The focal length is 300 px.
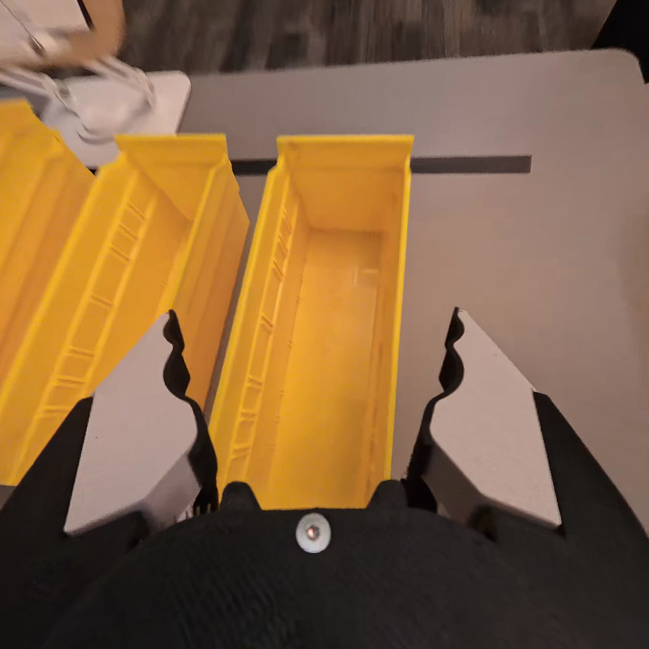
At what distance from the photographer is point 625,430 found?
0.24 metres

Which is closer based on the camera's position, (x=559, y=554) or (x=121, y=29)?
(x=559, y=554)

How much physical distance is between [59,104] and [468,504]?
0.68 m

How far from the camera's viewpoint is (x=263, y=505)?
0.815 ft

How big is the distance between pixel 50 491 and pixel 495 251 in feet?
1.12

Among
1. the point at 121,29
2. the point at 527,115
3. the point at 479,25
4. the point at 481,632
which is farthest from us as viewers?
the point at 479,25

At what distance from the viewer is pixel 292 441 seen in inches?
10.31

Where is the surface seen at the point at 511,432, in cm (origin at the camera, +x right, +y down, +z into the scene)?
(4.5, 2.6, 7.2)

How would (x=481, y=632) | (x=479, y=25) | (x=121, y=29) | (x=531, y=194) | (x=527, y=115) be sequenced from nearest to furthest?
1. (x=481, y=632)
2. (x=121, y=29)
3. (x=531, y=194)
4. (x=527, y=115)
5. (x=479, y=25)

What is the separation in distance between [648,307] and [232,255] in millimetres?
378

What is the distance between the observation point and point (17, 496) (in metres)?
0.06

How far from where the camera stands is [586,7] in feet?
4.43

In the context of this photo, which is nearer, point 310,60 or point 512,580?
point 512,580

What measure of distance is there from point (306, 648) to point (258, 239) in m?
0.21

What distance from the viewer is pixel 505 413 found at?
78 millimetres

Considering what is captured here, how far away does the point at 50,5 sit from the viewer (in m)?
0.23

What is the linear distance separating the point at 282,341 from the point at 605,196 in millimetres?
349

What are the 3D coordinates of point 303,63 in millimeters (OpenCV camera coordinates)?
(-109, -1288, 1468)

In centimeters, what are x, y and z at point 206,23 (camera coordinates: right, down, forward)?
(-67.5, -169.8, 166.8)

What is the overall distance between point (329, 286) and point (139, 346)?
22.0 cm

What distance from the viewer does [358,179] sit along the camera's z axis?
0.26 m

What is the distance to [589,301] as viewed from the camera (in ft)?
0.90

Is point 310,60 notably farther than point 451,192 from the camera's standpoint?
Yes
